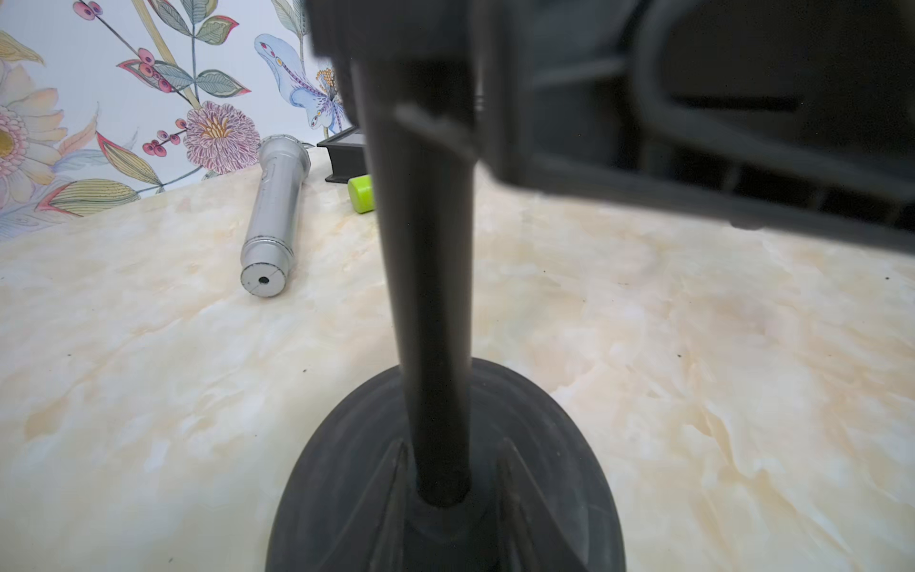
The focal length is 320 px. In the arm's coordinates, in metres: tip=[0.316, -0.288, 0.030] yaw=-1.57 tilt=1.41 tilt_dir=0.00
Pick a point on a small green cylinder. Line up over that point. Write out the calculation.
Small green cylinder: pixel (360, 193)
Going straight down, the gripper lands at: (455, 512)
Offset right in the picture: about -0.083 m
Offset up in the picture: about 0.231 m
Picture right, in the arm's axes = (cos(yaw), sin(yaw)) = (cos(-1.57), sin(-1.57)) = (0.001, -1.000)
Picture up, in the arm's axes = (-sin(yaw), cos(yaw)) = (1.000, 0.001)
Move = offset right * picture right + offset up * picture up = -0.083 * (0.001, -1.000) + 0.231 * (1.000, 0.001) = (0.231, 0.083) m
Goal = tip + move = (0.316, -0.288) + (0.231, 0.083) = (0.547, -0.205) m
Distance to move = sqrt(0.231^2 + 0.083^2) = 0.245 m
Lined up before the move (within 0.02 m)? 0.245 >= 0.02, so no
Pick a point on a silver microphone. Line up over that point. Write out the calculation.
Silver microphone: pixel (272, 208)
Going straight down, the gripper lands at: (455, 512)
Offset right in the picture: about -0.139 m
Offset up in the picture: about 0.183 m
Picture right, in the arm's axes = (cos(yaw), sin(yaw)) = (cos(-1.57), sin(-1.57)) = (0.001, -1.000)
Picture up, in the arm's axes = (-sin(yaw), cos(yaw)) = (1.000, 0.001)
Move = offset right * picture right + offset up * picture up = -0.139 * (0.001, -1.000) + 0.183 * (1.000, 0.001) = (0.183, 0.139) m
Goal = tip + move = (0.316, -0.288) + (0.183, 0.139) = (0.499, -0.149) m
Distance to move = sqrt(0.183^2 + 0.139^2) = 0.230 m
Lined up before the move (within 0.02 m)? 0.230 >= 0.02, so no
